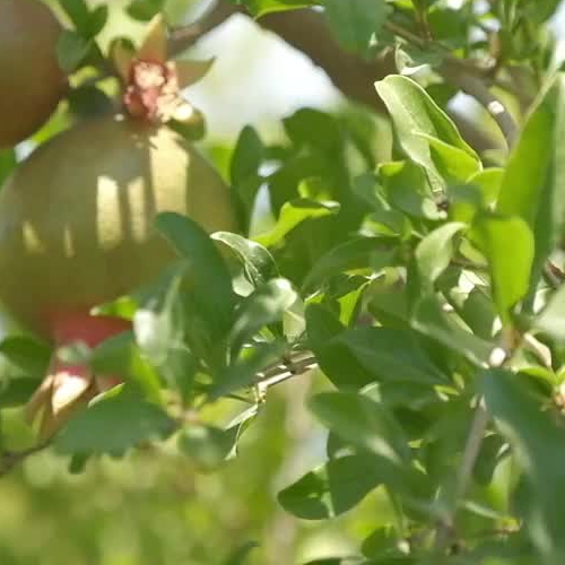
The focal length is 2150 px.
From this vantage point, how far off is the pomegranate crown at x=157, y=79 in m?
0.675 m, roughly.
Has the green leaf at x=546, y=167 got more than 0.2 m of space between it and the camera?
Yes.
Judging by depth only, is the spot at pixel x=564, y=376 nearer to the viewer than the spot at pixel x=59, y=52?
Yes.
